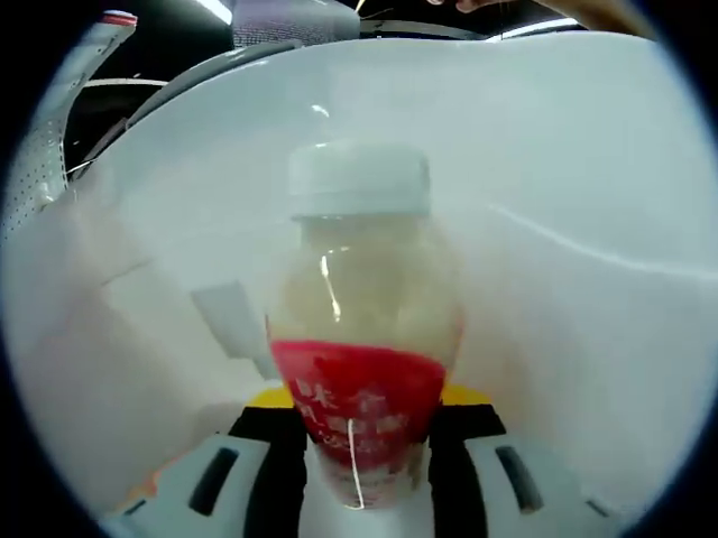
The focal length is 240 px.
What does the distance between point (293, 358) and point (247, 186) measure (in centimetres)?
7.1

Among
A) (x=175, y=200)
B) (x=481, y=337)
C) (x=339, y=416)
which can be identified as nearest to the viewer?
(x=339, y=416)

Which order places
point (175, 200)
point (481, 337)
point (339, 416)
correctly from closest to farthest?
point (339, 416) → point (175, 200) → point (481, 337)

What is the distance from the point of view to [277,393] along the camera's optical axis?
0.295 feet

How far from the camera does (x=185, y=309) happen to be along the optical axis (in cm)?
11.1

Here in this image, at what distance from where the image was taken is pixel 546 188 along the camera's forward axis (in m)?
0.07

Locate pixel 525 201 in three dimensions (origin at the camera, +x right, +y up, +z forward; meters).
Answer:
(0.070, 0.032, 0.084)

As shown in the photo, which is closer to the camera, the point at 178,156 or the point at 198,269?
the point at 178,156

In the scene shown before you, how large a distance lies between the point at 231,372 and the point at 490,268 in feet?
0.59

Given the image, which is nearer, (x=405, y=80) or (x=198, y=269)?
(x=405, y=80)

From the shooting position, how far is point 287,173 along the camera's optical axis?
3.39 inches

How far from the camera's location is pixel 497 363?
0.384 ft

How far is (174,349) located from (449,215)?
0.19 m

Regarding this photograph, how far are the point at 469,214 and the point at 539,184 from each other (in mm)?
37

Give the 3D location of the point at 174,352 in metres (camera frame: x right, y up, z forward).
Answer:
(-0.141, -0.059, 0.124)

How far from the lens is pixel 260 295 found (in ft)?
0.37

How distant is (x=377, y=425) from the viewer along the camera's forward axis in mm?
61

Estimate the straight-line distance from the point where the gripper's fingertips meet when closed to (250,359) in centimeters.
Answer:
7.7

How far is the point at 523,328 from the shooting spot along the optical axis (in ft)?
0.35

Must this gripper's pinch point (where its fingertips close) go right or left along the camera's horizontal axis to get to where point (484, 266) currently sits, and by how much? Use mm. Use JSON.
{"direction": "right", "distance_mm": 56}

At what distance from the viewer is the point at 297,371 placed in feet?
0.21

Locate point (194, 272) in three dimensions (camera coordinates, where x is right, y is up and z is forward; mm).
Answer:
(-91, 0, 101)

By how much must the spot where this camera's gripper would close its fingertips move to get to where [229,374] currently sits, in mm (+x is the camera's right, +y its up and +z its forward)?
(-100, -26, 18)

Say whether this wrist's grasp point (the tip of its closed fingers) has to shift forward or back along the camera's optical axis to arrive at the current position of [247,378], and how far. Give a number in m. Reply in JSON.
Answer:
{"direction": "forward", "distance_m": 0.022}

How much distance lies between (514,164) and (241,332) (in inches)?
6.63

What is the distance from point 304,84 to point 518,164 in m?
0.10

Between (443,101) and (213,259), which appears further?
(213,259)
